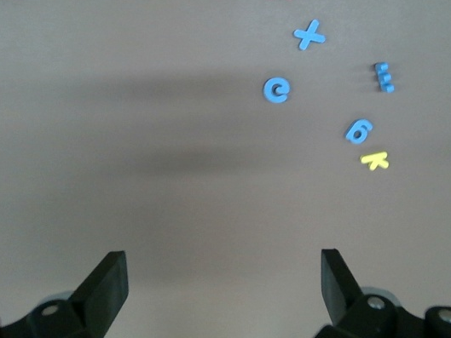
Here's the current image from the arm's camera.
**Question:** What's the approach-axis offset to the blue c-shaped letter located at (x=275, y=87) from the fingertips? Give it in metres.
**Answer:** 0.269 metres more.

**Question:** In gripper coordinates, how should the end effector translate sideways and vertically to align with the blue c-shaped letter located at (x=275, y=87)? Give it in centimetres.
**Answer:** Move 5.0 centimetres to the right and 9.0 centimetres up.

